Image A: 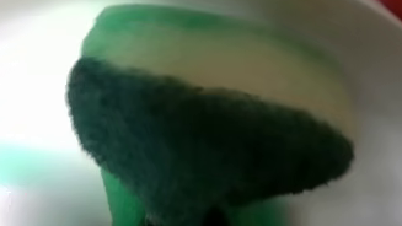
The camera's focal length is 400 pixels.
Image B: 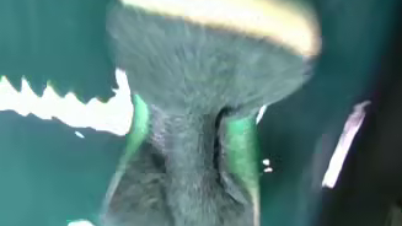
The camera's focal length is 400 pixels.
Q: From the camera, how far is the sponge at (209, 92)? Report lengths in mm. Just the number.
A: 103
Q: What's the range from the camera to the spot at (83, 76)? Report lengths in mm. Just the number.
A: 136
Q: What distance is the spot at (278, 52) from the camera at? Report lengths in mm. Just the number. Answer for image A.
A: 101
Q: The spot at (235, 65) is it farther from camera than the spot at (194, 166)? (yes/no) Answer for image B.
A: No
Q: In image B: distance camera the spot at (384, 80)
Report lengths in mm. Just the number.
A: 130
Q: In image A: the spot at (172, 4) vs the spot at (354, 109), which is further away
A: spot at (354, 109)
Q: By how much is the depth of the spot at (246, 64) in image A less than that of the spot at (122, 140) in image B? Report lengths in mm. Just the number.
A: 53
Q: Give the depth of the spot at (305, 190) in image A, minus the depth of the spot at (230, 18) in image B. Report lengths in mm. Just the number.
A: 24
